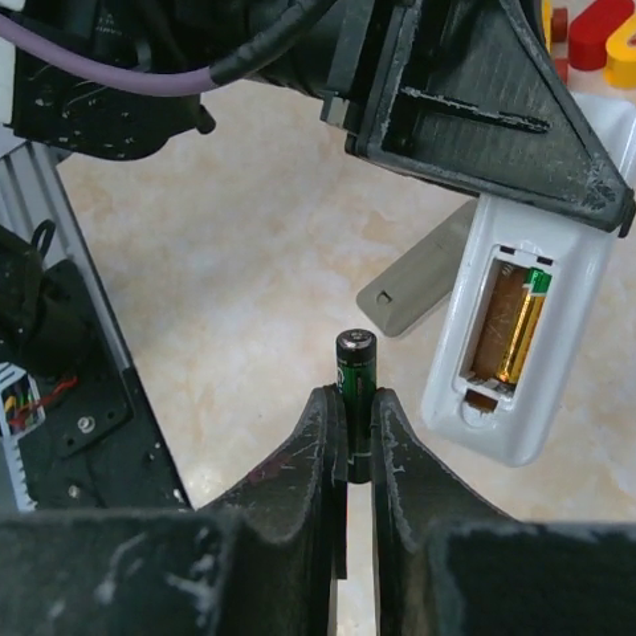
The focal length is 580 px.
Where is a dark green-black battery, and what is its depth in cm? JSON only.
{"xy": [357, 341], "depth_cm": 13.9}
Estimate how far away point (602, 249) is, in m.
0.19
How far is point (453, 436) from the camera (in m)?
0.21
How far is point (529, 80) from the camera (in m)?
0.18
